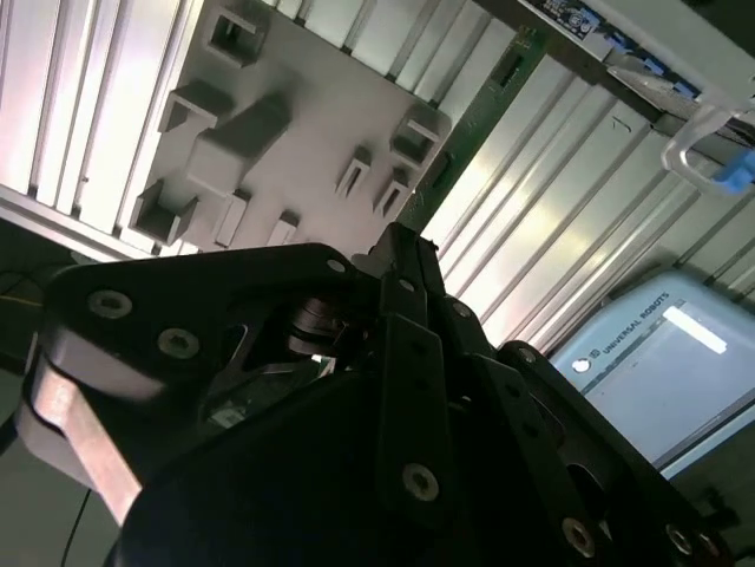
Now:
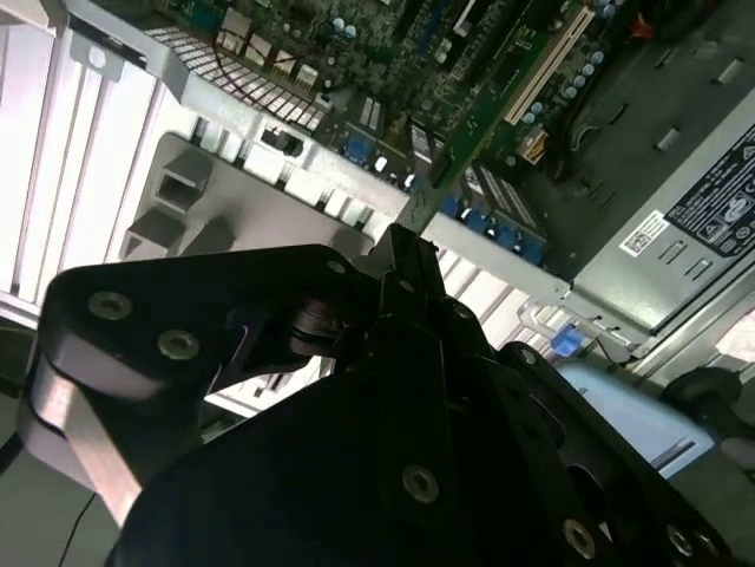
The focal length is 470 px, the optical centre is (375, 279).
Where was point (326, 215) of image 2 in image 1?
[398, 87]
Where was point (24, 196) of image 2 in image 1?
[45, 68]
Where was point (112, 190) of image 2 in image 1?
[150, 59]
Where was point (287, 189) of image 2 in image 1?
[354, 53]
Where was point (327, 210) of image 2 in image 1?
[400, 81]
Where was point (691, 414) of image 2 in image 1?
out of view
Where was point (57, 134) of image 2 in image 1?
out of view
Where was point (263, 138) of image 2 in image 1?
out of view
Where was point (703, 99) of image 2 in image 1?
out of view
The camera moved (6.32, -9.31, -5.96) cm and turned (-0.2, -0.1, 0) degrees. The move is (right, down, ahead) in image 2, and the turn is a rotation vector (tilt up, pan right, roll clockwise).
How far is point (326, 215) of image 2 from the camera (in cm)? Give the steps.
In image 1: (398, 87)
Lens distortion: small
Without the rotation = (398, 87) rotated by (0.2, 0.1, 0) degrees = (399, 85)
Parallax in y = 85 - 215 = -130 px
Pixels from centre = 85 - 279 = -194 px
Depth = (focal length * move down - pixels from centre * move ahead) / parallax = (470 * (-9.31) - (-194) * (-5.96)) / (-130) = (-4375.7 - 1156.24) / (-130) = -5531.94 / (-130) = 42.6 cm
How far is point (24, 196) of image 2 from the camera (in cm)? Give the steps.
In image 1: (45, 68)
Lens distortion: small
Without the rotation = (45, 68) rotated by (0.2, 0.1, 0) degrees = (46, 66)
Parallax in y = 66 - 196 = -130 px
Pixels from centre = 66 - 279 = -213 px
Depth = (focal length * move down - pixels from centre * move ahead) / parallax = (470 * (-9.31) - (-213) * (-5.96)) / (-130) = (-4375.7 - 1269.48) / (-130) = -5645.18 / (-130) = 43.4 cm
